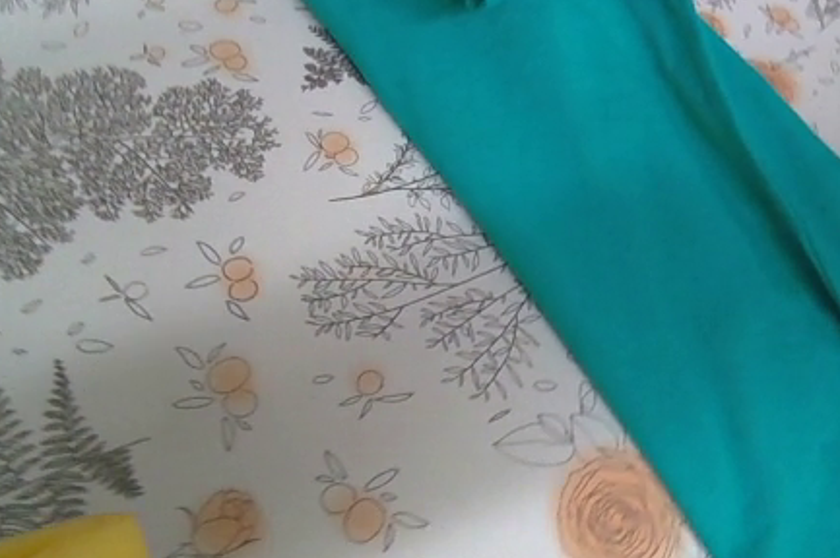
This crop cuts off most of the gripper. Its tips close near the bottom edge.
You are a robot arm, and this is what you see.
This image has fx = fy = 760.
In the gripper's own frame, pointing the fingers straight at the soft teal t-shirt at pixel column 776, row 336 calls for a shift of 0.094 meters to the right and 0.068 meters down.
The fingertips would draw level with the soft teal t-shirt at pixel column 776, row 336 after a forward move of 0.164 meters.
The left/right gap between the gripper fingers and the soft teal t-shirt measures 0.094 meters to the right.
